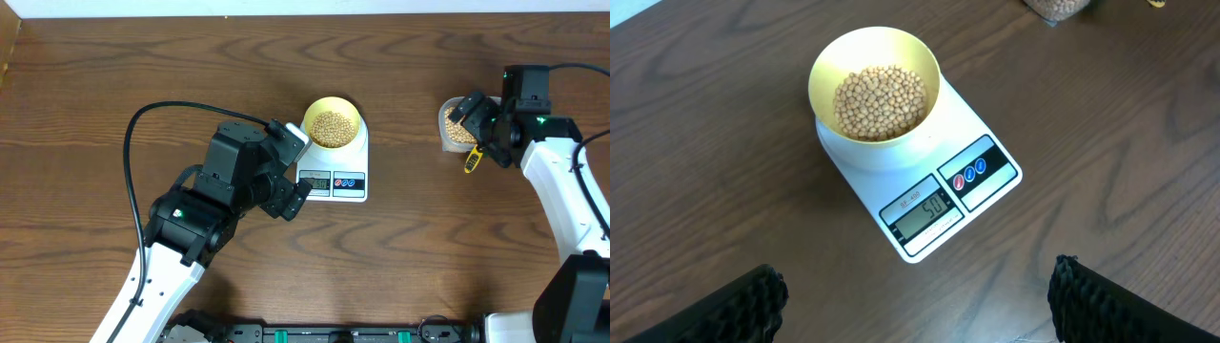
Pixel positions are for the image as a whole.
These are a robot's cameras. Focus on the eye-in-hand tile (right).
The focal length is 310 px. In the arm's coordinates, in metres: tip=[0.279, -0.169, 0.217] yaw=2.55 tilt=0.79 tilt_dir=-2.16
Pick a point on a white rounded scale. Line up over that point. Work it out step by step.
White rounded scale: pixel (977, 118)
Spot straight below the gripper: (915, 279)
Offset right in the image ≈ 0.065 m
Offset up in the image ≈ 0.164 m
Image right, in the arm's axes = (cos(yaw), sin(yaw)) = (cos(2.55), sin(2.55)) = (-0.830, 0.558)
Image up, in the arm's axes = (-sin(yaw), cos(yaw)) = (-0.558, -0.830)
Move = offset right × image right + offset up × image up = 0.065 × (-0.830, 0.558) + 0.164 × (-0.558, -0.830) = (-0.145, -0.100) m
New position = tip + move = (0.279, -0.169) + (-0.145, -0.100) = (0.134, -0.269) m
Distance to move = √((-0.145)² + (-0.100)²) = 0.176 m
Lined up before the move (within 0.02 m)? 0.176 ≥ 0.02, so no
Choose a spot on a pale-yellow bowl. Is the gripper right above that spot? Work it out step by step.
Pale-yellow bowl: pixel (825, 70)
Spot straight below the gripper: (915, 279)
Offset right in the image ≈ -0.087 m
Offset up in the image ≈ 0.185 m
Image right, in the arm's axes = (cos(yaw), sin(yaw)) = (cos(2.55), sin(2.55)) = (-0.830, 0.558)
Image up, in the arm's axes = (-sin(yaw), cos(yaw)) = (-0.558, -0.830)
Move = offset right × image right + offset up × image up = -0.087 × (-0.830, 0.558) + 0.185 × (-0.558, -0.830) = (-0.031, -0.202) m
New position = tip + move = (0.279, -0.169) + (-0.031, -0.202) = (0.248, -0.371) m
Distance to move = √((-0.031)² + (-0.202)²) = 0.204 m
Lined up (within 0.02 m)? 0.204 ≥ 0.02, so no
